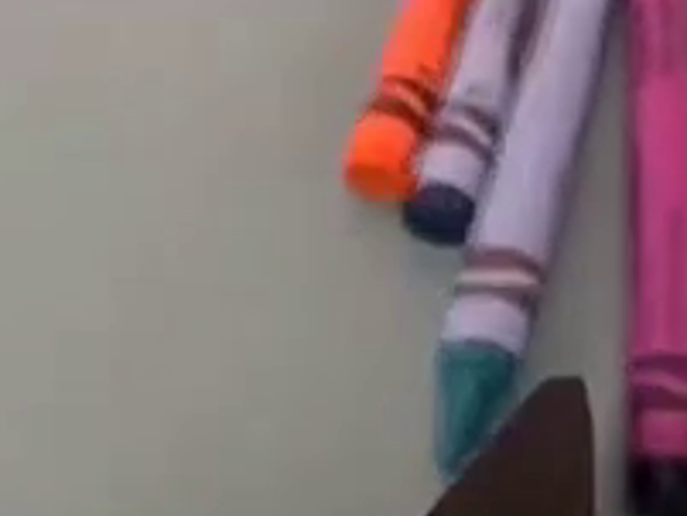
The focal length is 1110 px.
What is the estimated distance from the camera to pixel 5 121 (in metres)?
0.134

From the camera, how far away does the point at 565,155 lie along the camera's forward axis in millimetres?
116

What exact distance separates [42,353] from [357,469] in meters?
0.035

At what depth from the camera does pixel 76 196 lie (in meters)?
0.126

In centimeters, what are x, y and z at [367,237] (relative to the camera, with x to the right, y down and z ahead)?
(0.3, -0.2, 11.6)

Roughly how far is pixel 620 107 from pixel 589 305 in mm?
26

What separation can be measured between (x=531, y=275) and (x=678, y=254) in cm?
1.5

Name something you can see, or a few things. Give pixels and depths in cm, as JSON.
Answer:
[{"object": "pink crayon", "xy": [657, 193], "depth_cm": 10.9}, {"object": "crayons", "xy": [541, 111], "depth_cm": 11.8}]

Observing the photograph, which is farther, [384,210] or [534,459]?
[384,210]

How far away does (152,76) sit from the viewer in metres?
0.133

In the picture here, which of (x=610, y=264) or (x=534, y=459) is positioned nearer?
(x=534, y=459)

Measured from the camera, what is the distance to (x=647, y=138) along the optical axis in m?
0.113

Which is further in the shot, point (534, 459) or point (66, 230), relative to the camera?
point (66, 230)

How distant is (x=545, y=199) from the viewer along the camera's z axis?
0.113 meters

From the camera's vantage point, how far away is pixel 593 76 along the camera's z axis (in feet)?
0.399

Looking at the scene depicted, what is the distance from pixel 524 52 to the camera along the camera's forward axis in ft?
0.415

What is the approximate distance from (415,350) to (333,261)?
13 mm

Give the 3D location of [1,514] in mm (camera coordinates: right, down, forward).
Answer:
(-30, 23, 108)
